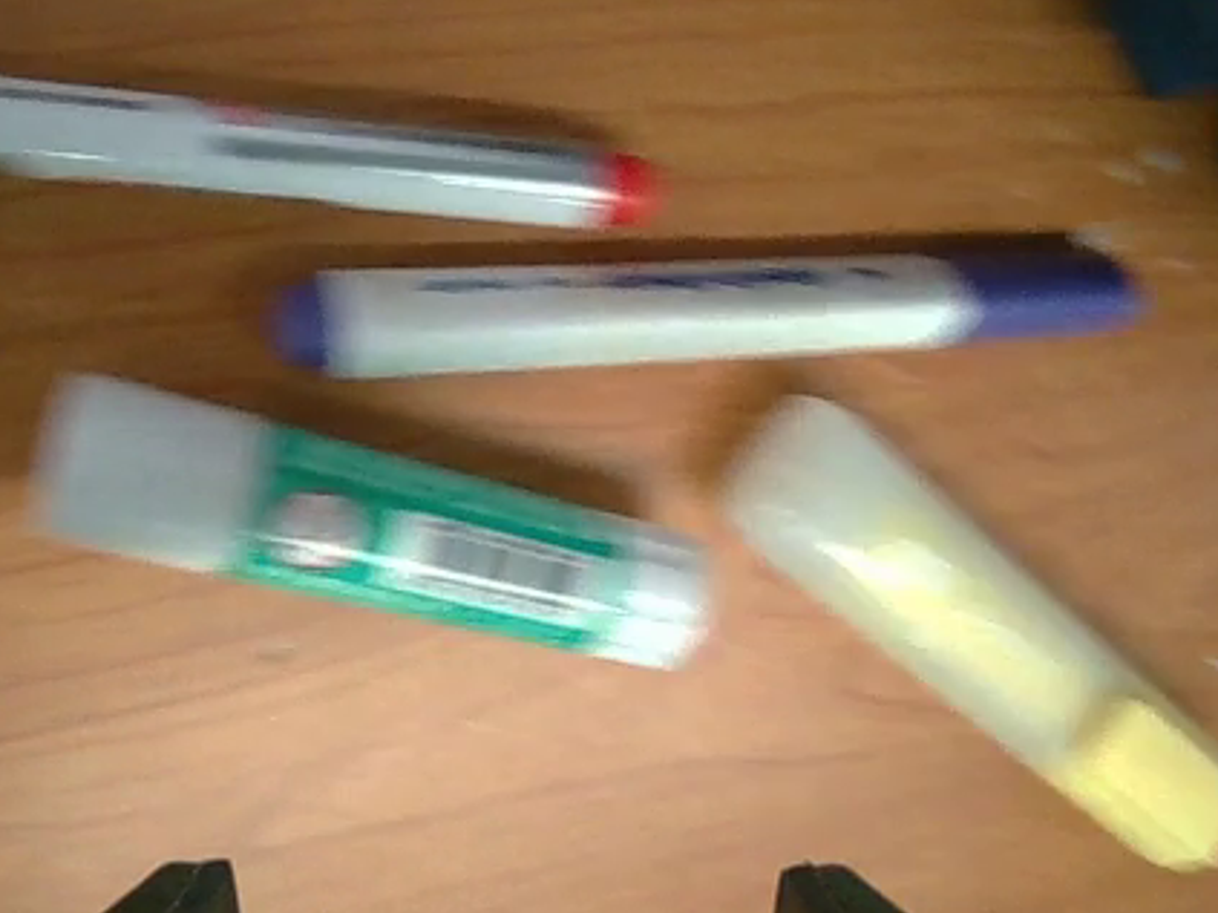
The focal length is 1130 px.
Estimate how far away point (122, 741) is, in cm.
15.0
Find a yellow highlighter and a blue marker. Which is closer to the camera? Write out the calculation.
Yellow highlighter: pixel (974, 623), depth ≈ 16.6 cm
Blue marker: pixel (701, 306), depth ≈ 14.5 cm
Comparison: 14.5 < 16.6
Closer: blue marker
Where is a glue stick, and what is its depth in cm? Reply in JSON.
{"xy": [372, 531], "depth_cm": 13.2}
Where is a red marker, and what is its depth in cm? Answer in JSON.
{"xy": [171, 133], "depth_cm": 12.3}
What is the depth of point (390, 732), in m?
0.161
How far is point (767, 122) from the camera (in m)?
0.151
